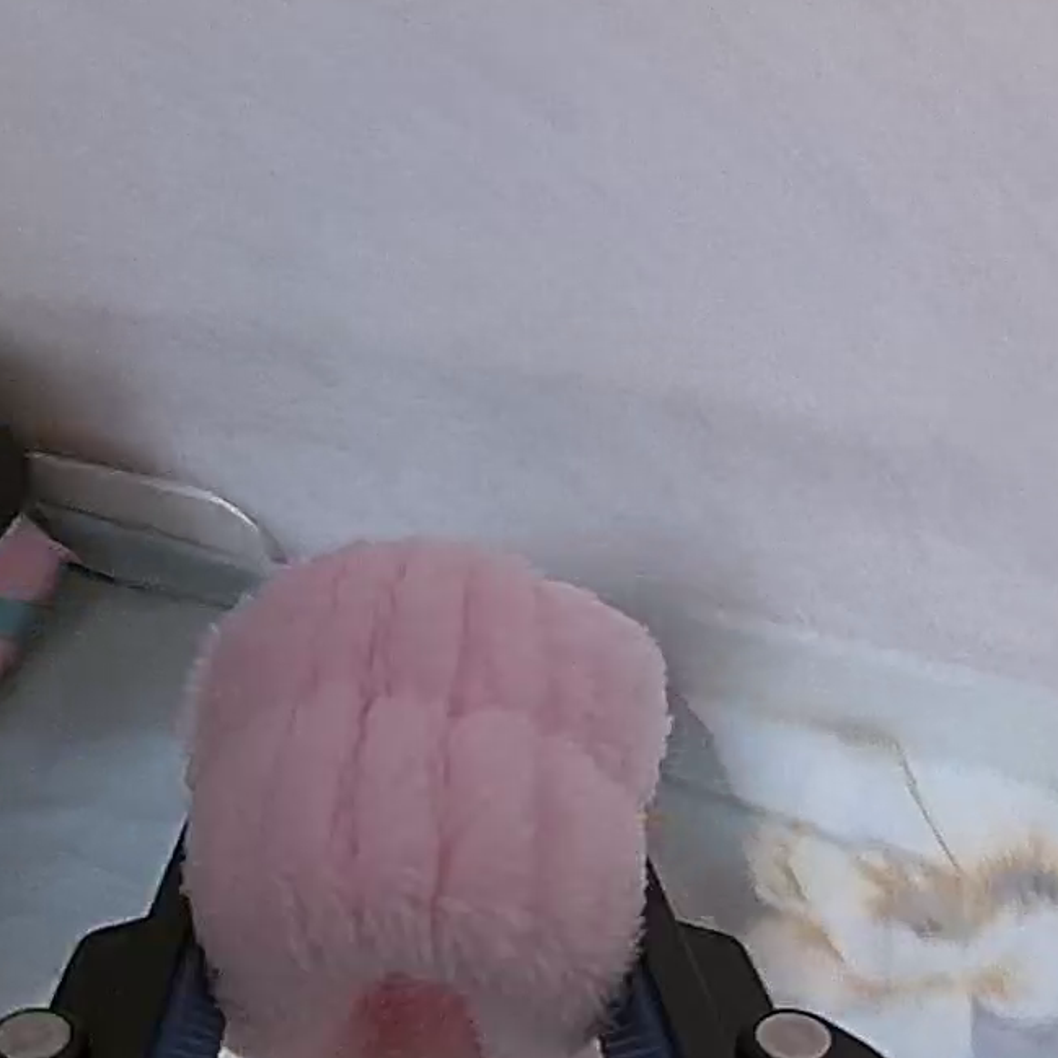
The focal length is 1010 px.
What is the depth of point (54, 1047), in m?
0.073
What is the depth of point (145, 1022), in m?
0.079
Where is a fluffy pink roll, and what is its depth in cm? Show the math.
Position in the image: (423, 736)
Endpoints: (191, 797), (642, 839)
Apparent size = sqrt((642 - 191)^2 + (839 - 797)^2) = 453 px
Physical size ≈ 4.5 cm
Depth = focal length * physical size / apparent size = 1010 * 4.5 / 453 = 10.0 cm
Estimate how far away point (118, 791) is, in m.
0.297
